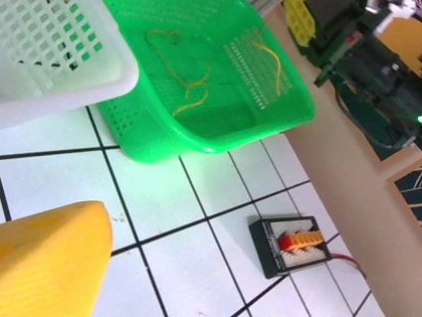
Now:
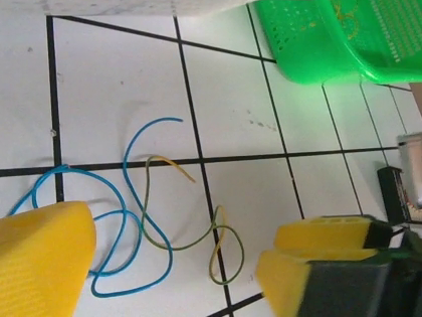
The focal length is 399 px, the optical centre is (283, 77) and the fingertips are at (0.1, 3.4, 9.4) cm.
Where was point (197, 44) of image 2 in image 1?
[16, 155]
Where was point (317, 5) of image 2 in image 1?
[139, 94]
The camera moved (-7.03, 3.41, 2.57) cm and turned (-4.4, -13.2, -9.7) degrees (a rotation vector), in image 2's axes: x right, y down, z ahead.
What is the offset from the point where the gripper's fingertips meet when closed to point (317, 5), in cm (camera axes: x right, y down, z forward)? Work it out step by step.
In image 1: (139, 94)
Lens distortion: small
Without the rotation = (139, 94) rotated by (4.4, 13.2, 9.7) degrees = (238, 48)
Parallax in x = 238 - 317 = -79 px
Pixels from centre = 238 - 283 = -45 px
Depth = (focal length · move right - pixels from centre · move ahead) / parallax = (399 · (-7.03) - (-45) · 2.57) / (-79) = (-2804.97 - (-115.65)) / (-79) = -2689.32 / (-79) = 34.0 cm
Right of the camera = (x - centre x) · depth / focal length = (317 - 283) · 34.0 / 399 = 2.9 cm
Down from the camera = (y - centre y) · depth / focal length = (5 - 77) · 34.0 / 399 = -6.1 cm
Offset = (right, down, depth) - fingertips = (2.9, -6.1, 34.0) - (0.1, 3.4, 9.4) = (2.8, -9.5, 24.6) cm
If I closed now, would that point be between the fingertips? no
